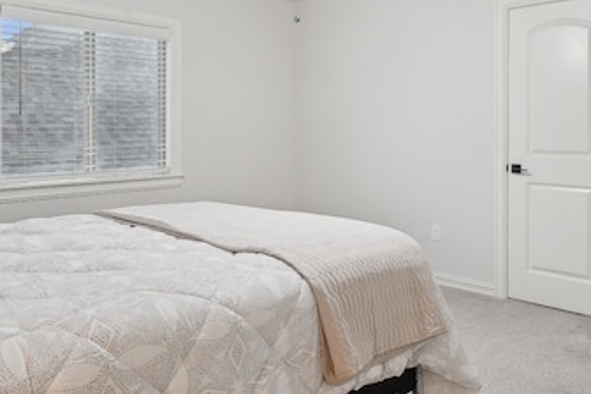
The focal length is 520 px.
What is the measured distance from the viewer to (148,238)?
228 cm

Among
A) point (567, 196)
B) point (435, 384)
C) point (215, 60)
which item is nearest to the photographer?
point (435, 384)

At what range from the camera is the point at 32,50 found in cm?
356

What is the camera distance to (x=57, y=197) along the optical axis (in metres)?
3.72

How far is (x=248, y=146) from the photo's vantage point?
473 cm

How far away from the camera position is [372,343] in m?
1.83

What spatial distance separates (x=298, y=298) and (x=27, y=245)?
3.76ft

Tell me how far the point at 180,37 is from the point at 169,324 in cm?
321

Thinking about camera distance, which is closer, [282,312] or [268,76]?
[282,312]

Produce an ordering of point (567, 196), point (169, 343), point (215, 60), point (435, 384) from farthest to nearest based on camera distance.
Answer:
1. point (215, 60)
2. point (567, 196)
3. point (435, 384)
4. point (169, 343)

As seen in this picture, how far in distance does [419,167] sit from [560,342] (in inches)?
65.9

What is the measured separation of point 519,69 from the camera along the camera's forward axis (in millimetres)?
3457

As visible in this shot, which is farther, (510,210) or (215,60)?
(215,60)

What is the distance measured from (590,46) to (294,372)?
9.17 feet

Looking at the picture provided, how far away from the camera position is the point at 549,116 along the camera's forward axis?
335cm

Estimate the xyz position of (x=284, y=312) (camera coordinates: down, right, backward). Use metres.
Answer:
(0.34, -0.03, -1.64)

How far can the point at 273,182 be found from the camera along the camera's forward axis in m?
4.96

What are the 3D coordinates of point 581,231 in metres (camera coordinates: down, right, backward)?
(0.22, 1.86, -3.29)

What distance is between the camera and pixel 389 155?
436cm

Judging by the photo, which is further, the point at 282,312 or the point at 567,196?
the point at 567,196

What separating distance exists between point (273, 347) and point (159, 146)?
2938mm

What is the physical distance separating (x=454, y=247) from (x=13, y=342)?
3.29m

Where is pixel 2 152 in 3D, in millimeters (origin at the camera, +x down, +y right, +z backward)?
(-305, -1819, -3498)
